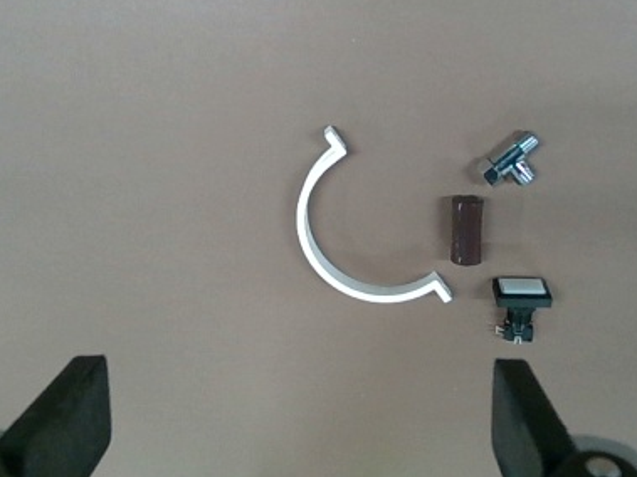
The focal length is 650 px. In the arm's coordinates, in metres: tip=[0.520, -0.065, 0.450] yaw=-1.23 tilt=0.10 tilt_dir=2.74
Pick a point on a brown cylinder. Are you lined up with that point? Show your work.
Brown cylinder: at (464, 205)
Spot straight below the gripper: (364, 136)
Gap right in the image ≈ 0.091 m
Gap up in the image ≈ -0.062 m
Image right, in the arm's axes = (cos(yaw), sin(yaw)) = (cos(-1.23), sin(-1.23)) = (0.334, -0.942)
Image up, in the arm's axes = (-sin(yaw), cos(yaw)) = (0.942, 0.334)
Move = gap right × image right + gap up × image up = 0.091 × (0.334, -0.942) + (-0.062) × (0.942, 0.334) = (-0.028, -0.106) m
Goal = tip + move = (0.520, -0.065) + (-0.028, -0.106) = (0.492, -0.171) m
Distance to move = √((-0.028)² + (-0.106)²) = 0.110 m
Lined up (within 0.02 m)? 0.110 ≥ 0.02, so no
